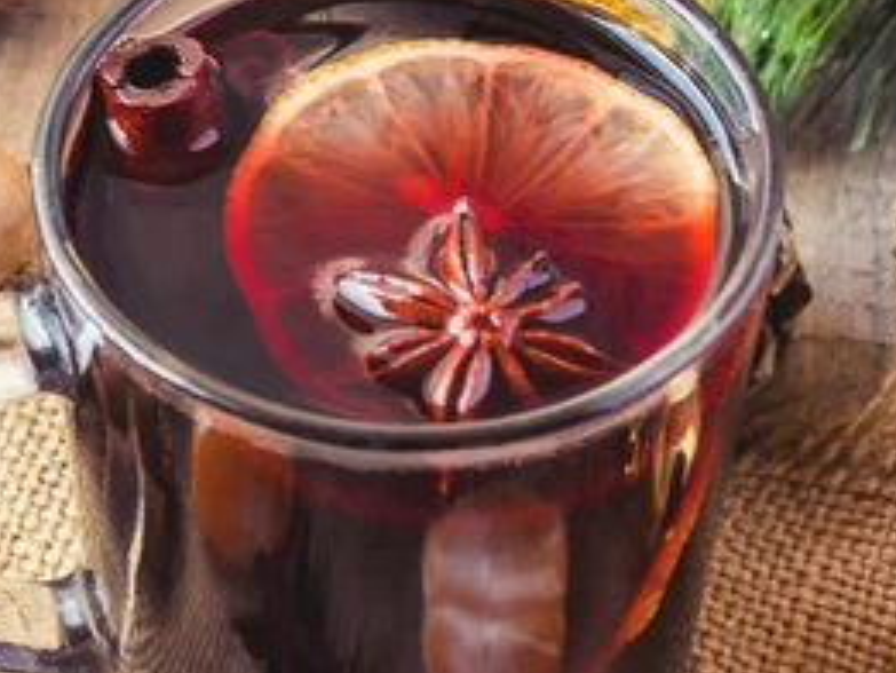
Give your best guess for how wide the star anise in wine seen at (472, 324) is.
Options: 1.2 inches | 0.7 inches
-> 1.2 inches
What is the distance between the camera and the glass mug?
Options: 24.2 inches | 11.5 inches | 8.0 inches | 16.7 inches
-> 16.7 inches
